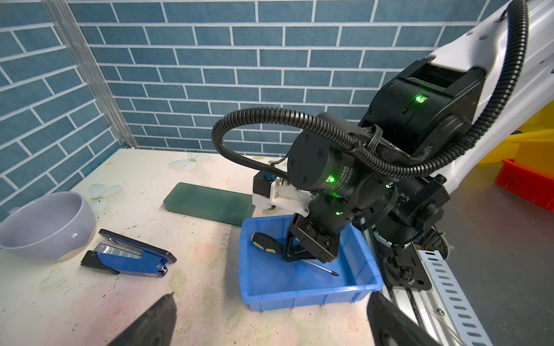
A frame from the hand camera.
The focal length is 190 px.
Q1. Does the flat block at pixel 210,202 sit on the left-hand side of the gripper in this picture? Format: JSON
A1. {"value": true}

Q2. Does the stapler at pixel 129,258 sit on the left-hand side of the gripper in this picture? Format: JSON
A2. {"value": true}

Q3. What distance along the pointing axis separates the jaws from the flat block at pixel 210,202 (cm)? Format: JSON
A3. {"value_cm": 30.5}

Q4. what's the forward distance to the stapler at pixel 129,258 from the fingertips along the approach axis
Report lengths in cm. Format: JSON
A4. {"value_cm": 18.3}

